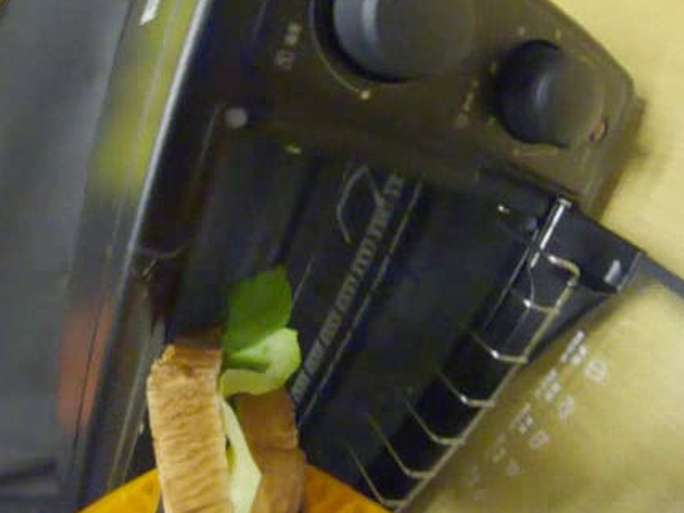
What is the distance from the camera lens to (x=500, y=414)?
0.252 meters

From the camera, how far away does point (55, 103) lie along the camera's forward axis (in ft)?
1.745

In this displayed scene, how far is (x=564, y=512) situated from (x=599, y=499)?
2.1 cm

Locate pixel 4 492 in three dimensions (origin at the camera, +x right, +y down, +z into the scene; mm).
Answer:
(-616, 520, 745)

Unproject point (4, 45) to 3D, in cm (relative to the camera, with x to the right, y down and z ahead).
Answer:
(-38.1, -29.8, 48.0)

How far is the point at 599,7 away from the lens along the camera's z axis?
0.220 metres

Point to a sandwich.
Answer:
(226, 484)

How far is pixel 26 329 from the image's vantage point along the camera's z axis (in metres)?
0.642

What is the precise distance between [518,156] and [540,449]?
163mm

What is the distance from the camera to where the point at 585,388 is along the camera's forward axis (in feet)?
0.703

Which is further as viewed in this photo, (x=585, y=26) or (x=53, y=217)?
(x=53, y=217)

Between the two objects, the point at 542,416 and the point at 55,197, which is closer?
the point at 542,416

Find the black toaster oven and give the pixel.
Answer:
[311, 210]

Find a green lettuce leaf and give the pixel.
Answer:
(258, 332)

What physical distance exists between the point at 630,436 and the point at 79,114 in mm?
628

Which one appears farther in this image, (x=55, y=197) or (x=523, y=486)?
(x=55, y=197)

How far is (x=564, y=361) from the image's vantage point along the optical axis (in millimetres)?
227

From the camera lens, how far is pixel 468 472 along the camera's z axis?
259 mm

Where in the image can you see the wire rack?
(455,371)

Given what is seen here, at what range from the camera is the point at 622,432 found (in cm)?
19.1

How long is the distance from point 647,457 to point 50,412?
82.1cm
